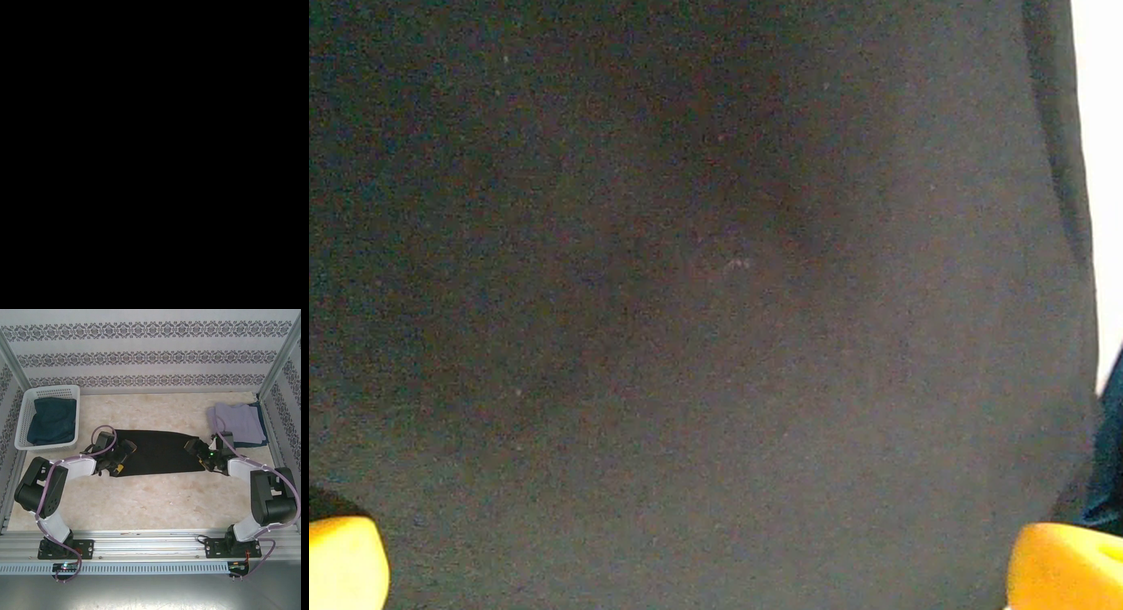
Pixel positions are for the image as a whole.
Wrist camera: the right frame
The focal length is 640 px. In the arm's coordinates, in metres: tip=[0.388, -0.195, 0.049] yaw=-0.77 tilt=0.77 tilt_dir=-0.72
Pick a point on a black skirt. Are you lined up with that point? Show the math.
Black skirt: at (668, 299)
Going straight down, the gripper lands at: (562, 452)
Error right in the picture ≈ 0.026 m
Error up in the picture ≈ 0.024 m
Picture right, in the arm's axes = (cos(yaw), sin(yaw)) = (cos(-0.77), sin(-0.77)) = (0.718, -0.696)
Picture up, in the arm's axes = (-sin(yaw), cos(yaw)) = (0.696, 0.718)
Move = error right · picture right + error up · picture up = 0.026 · (0.718, -0.696) + 0.024 · (0.696, 0.718) = (0.035, -0.001) m
New position = tip + move = (0.388, -0.195) + (0.035, -0.001) = (0.423, -0.196) m
Length of the move = √(0.035² + (-0.001)²) = 0.035 m
Lined up (within 0.02 m)? 0.035 ≥ 0.02, so no
